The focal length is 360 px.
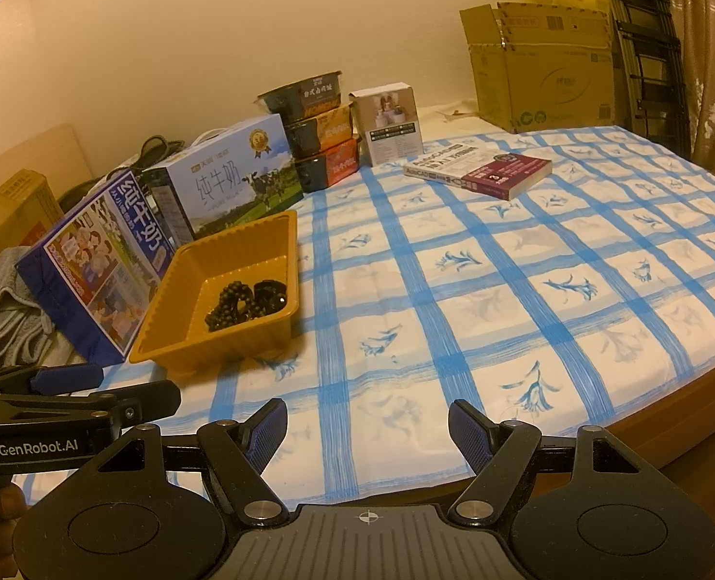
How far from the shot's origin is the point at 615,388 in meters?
0.26

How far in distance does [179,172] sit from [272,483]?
51.0cm

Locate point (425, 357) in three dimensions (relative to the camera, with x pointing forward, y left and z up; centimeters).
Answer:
(34.4, -6.6, -6.5)

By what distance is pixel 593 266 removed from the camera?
0.39 metres

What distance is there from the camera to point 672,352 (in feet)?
0.85

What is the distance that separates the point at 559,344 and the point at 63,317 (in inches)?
25.77

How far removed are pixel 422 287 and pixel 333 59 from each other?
118.1 cm

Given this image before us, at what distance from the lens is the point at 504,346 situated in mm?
328

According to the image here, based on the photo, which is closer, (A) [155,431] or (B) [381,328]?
(A) [155,431]

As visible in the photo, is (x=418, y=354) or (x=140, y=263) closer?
(x=418, y=354)

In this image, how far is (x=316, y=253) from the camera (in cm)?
56.0

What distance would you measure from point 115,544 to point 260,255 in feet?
1.83

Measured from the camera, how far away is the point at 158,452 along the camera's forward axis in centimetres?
6.8

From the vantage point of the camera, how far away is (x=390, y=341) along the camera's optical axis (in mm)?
371

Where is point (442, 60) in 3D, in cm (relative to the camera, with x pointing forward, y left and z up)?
(121.4, -32.9, 93.4)

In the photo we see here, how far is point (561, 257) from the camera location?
0.42 metres

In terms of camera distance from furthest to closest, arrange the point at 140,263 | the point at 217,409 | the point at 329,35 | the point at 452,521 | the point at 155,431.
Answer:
the point at 329,35
the point at 140,263
the point at 217,409
the point at 155,431
the point at 452,521

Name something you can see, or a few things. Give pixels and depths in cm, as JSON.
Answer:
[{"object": "orange plastic tray", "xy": [185, 274], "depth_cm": 53.2}]
